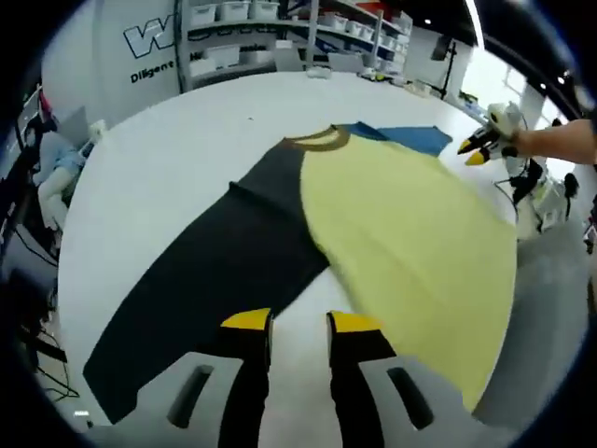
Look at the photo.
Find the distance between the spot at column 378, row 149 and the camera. 32.2 cm
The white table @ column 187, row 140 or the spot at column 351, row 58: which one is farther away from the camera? the spot at column 351, row 58
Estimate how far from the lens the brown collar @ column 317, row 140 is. 31.9 cm
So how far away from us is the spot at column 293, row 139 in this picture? 31.6 cm
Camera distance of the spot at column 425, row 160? 32.9 cm
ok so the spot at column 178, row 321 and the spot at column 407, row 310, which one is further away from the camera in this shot the spot at column 407, row 310
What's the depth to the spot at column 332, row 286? 16.8 cm
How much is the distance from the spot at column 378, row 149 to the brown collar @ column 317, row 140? 11.1 cm
